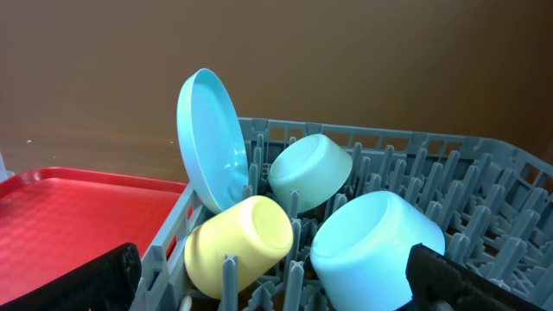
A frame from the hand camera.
Could you tell me how far apart pixel (x=448, y=14) and pixel (x=71, y=192) really are?
69.4 cm

Could you tell me how far apart pixel (x=523, y=125) and pixel (x=237, y=285) really are?
65.1 cm

Could you tell me how far apart pixel (x=290, y=294) and pixel (x=309, y=96) really are?
42.8 cm

From this vantage point, how far off is pixel (x=258, y=233)?
22.1 cm

What's the camera depth reading for pixel (x=290, y=294)?
22.5 cm

What's the depth to pixel (x=237, y=285)?
22.8 cm

For pixel (x=71, y=192) and pixel (x=523, y=125), which is farther from the camera?
Pixel (x=523, y=125)

